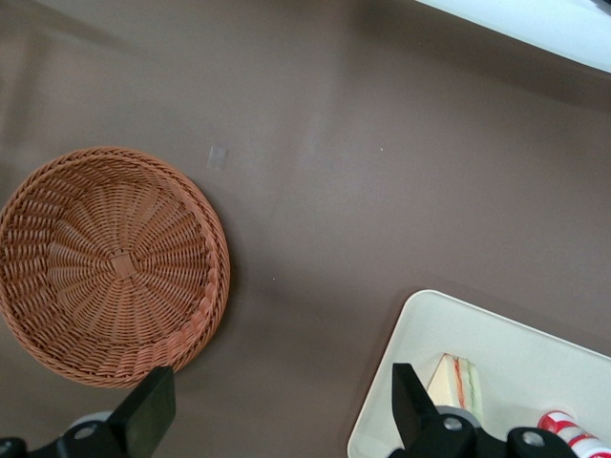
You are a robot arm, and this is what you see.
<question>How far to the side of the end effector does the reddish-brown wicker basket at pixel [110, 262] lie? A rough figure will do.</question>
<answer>25 cm to the left to line up with the reddish-brown wicker basket at pixel [110, 262].</answer>
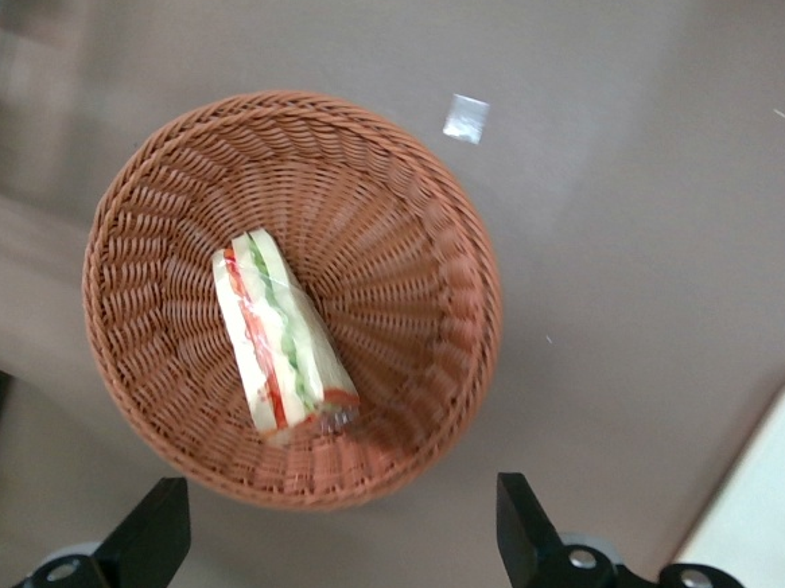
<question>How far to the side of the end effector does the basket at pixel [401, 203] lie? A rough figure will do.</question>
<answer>3 cm to the right to line up with the basket at pixel [401, 203].</answer>
